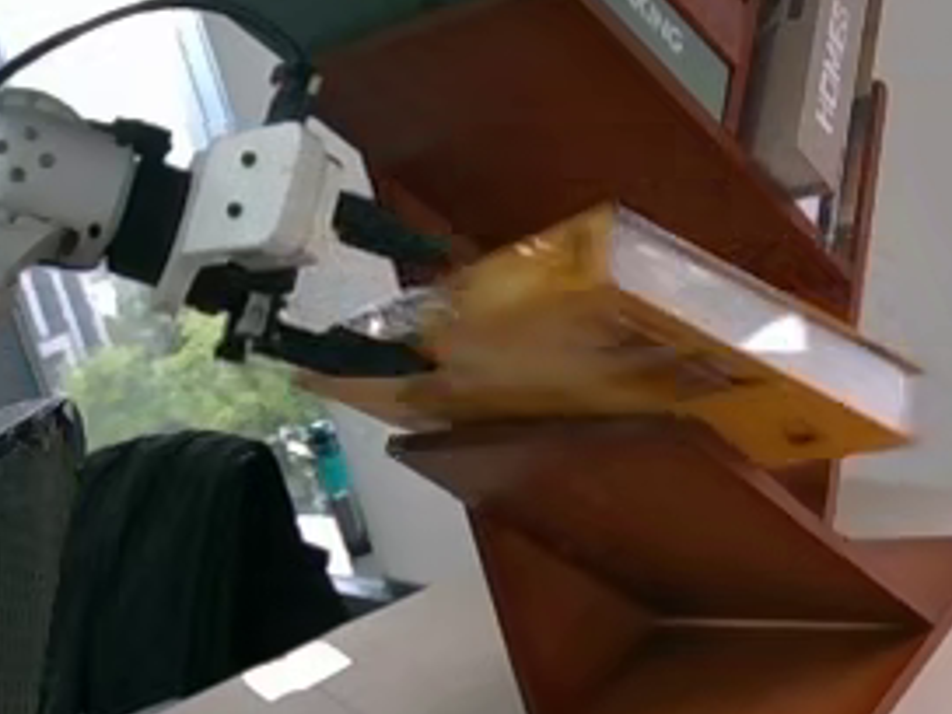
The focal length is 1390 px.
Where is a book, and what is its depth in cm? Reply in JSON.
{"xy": [596, 316], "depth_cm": 48.2}
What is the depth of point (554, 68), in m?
0.55
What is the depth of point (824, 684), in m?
0.62
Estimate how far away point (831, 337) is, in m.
0.52
